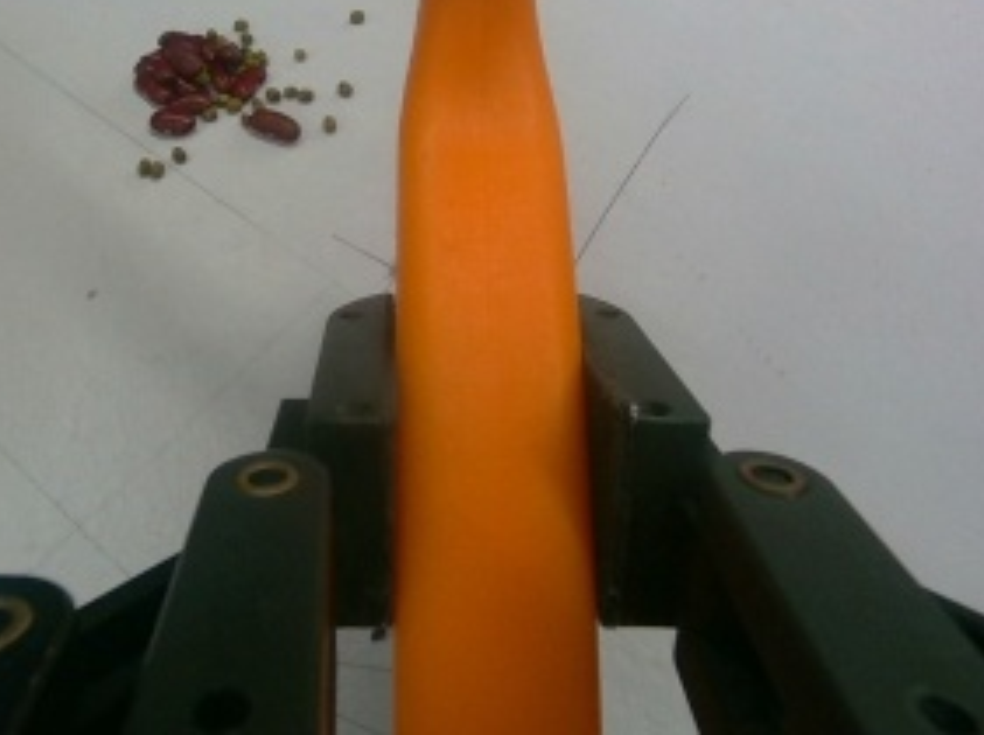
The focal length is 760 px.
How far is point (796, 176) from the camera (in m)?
0.247
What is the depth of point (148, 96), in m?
0.255
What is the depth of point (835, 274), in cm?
22.8
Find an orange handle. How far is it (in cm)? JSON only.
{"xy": [495, 607], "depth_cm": 7.9}
